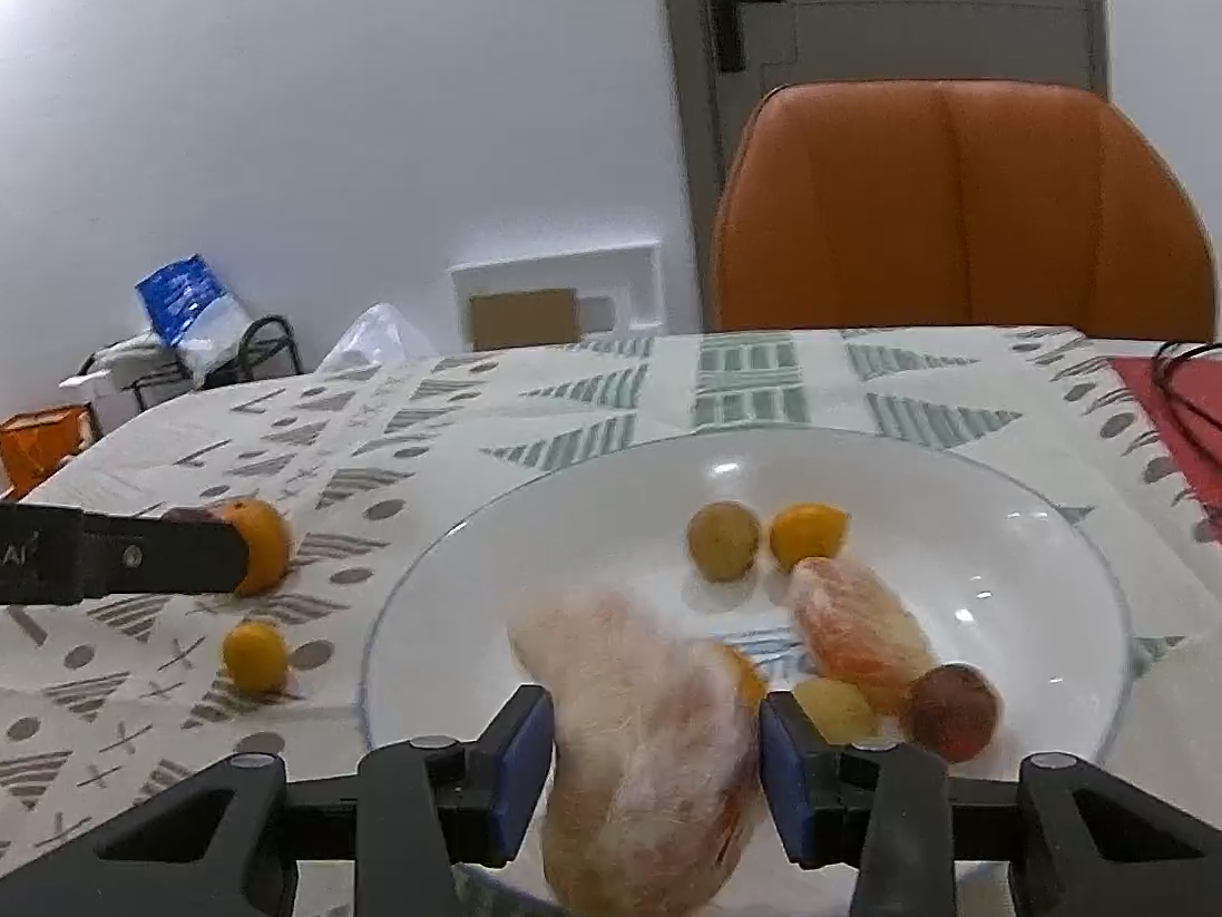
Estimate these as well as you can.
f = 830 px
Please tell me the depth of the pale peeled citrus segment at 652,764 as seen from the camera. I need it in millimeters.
About 123 millimeters
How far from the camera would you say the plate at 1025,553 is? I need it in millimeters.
About 234 millimeters
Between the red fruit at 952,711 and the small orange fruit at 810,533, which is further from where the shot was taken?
The small orange fruit
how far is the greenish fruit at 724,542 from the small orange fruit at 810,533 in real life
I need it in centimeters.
About 2.9 centimeters
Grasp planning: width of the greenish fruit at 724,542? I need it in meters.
About 0.025 meters
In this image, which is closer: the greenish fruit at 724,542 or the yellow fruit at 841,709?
The yellow fruit
